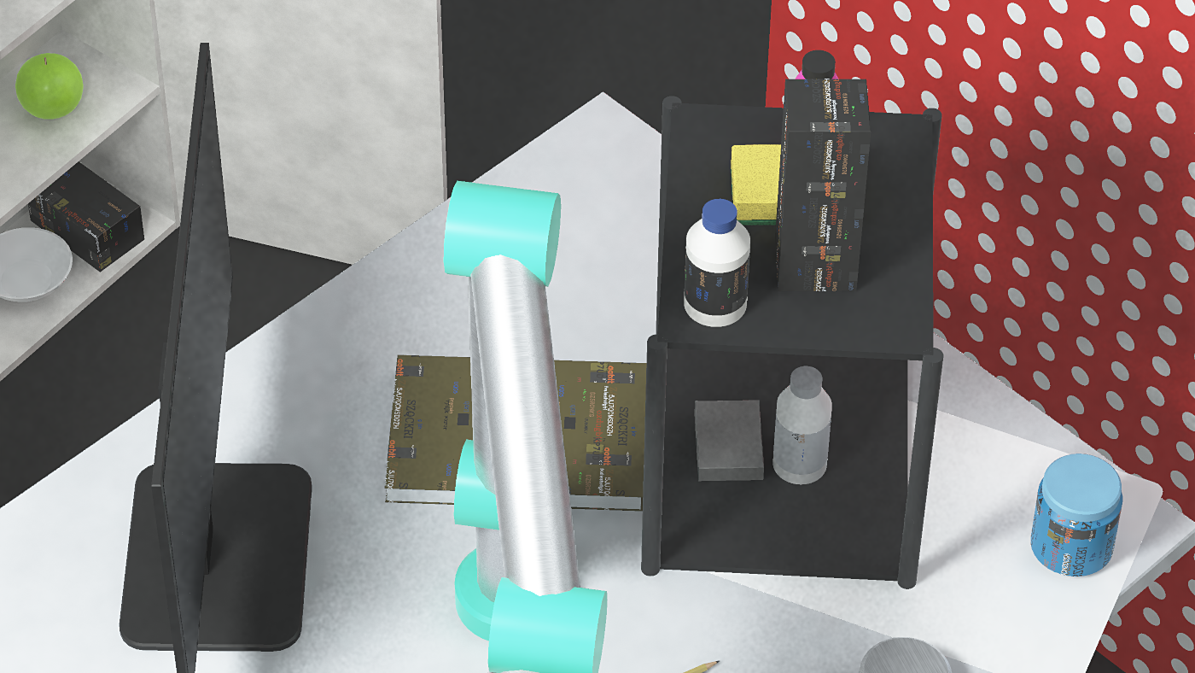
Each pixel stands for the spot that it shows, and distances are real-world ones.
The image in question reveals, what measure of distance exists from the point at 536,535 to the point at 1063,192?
1.084 m

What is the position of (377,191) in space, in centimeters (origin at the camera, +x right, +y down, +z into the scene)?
(-27.5, -18.1, 453.9)

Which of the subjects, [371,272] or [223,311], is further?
[371,272]

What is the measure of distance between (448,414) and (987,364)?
32.40 inches

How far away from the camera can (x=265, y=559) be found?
11.256 feet

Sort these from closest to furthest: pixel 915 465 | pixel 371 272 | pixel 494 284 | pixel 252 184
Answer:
pixel 494 284 → pixel 915 465 → pixel 371 272 → pixel 252 184

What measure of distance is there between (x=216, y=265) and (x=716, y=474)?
0.524 m

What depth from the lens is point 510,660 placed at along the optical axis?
2.927 meters

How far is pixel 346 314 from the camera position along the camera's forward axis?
11.969 ft

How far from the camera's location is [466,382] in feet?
11.685

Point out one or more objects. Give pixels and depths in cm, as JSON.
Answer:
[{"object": "monitor", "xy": [199, 500], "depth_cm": 323.6}, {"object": "box", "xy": [822, 184], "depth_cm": 312.8}]

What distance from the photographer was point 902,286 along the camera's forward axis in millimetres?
3238

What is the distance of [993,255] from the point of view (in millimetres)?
3984

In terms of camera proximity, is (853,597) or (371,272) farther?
(371,272)

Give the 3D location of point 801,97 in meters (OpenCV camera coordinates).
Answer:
(0.174, -0.204, 3.106)

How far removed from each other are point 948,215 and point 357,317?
73.4 cm

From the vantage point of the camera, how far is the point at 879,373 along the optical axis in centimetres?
359.1

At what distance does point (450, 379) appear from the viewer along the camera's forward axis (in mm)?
3564
